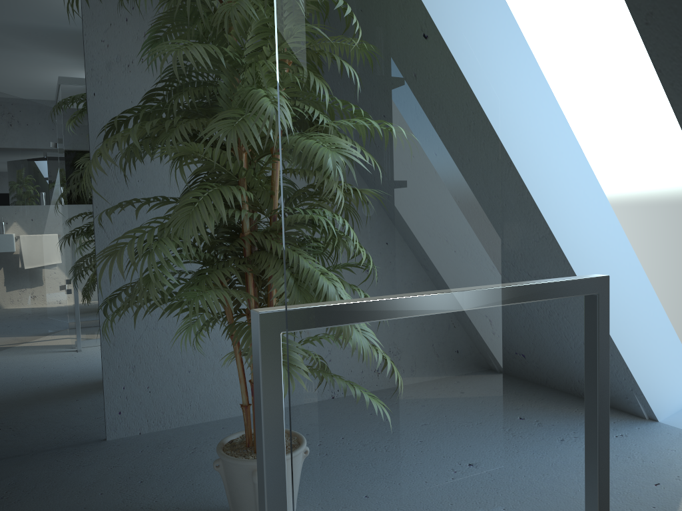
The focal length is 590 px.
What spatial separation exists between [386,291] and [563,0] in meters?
0.47

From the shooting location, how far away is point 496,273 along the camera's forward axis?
2.49 feet

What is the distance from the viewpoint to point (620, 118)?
85 cm

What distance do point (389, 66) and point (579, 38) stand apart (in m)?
0.31

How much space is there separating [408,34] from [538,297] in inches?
15.0

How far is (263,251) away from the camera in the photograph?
1.73 meters

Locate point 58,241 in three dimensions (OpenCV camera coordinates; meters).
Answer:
(-1.22, -0.06, 2.55)

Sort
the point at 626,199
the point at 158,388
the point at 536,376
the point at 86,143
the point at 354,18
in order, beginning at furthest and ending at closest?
the point at 158,388
the point at 86,143
the point at 626,199
the point at 536,376
the point at 354,18

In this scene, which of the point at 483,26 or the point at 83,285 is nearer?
the point at 483,26

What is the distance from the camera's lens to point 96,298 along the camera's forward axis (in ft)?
8.62

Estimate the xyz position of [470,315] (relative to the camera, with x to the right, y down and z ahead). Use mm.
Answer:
(163, 75, 744)

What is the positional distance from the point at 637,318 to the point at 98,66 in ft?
8.00

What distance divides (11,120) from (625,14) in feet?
7.87

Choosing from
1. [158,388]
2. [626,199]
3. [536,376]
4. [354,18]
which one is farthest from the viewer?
[158,388]

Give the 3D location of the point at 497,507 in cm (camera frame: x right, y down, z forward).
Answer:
(21, 33, 78)

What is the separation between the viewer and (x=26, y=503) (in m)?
2.08

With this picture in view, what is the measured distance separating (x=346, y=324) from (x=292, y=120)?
23 cm

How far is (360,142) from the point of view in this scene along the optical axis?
66 centimetres

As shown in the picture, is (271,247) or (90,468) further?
(90,468)

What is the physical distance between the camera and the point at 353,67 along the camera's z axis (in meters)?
0.65

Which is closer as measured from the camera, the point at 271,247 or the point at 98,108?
the point at 271,247

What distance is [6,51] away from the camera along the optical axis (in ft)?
7.97

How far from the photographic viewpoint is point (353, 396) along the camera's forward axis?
67 centimetres
